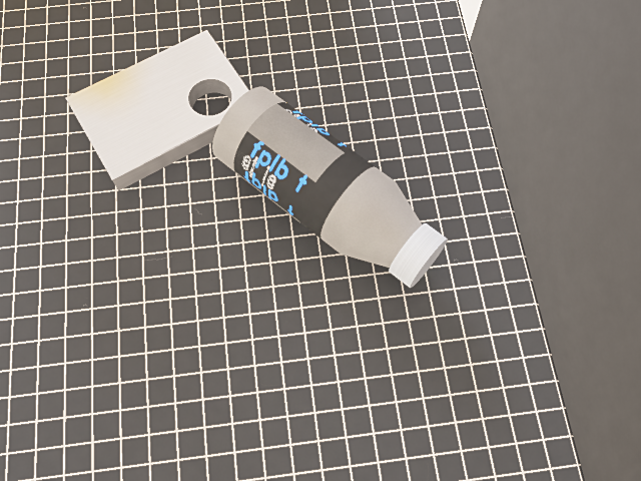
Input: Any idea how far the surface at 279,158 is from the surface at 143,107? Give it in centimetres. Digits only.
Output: 9.7
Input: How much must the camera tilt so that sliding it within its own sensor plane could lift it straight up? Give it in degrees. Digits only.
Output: 67
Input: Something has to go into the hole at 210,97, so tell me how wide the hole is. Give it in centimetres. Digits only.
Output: 2.4
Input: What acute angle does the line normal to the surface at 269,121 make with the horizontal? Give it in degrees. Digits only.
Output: 88
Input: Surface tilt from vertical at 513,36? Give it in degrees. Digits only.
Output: 0
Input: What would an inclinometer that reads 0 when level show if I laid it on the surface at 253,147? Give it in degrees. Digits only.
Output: 38
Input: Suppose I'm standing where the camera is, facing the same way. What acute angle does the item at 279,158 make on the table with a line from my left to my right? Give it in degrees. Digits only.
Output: 40
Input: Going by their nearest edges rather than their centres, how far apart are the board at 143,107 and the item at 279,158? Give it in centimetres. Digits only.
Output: 0.6
